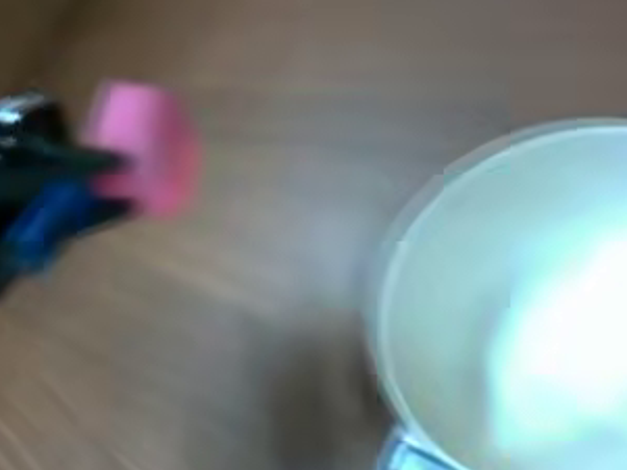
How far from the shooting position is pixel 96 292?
59.6cm

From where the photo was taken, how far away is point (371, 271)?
0.464 m

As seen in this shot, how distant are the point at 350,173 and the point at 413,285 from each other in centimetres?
18.4

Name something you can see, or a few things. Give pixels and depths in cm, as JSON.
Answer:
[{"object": "bowl", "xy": [609, 304], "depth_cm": 34.4}, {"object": "scoop", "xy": [142, 140], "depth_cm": 32.3}]

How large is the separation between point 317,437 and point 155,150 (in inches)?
8.41

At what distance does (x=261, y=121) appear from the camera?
0.584 m

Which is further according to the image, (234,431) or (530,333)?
(234,431)

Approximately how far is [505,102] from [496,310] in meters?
0.170

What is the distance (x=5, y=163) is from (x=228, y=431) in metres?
0.252

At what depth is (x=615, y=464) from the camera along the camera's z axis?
29.6cm

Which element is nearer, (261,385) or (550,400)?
(550,400)

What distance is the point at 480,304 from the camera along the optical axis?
36.1cm

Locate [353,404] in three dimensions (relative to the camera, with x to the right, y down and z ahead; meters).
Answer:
(0.024, 0.108, 0.427)

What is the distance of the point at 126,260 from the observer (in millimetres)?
594

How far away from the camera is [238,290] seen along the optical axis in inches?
20.26

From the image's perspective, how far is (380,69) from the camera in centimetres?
54.1

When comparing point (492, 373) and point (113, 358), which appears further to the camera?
point (113, 358)

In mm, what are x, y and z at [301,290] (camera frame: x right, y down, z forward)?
(-10, 40, 485)
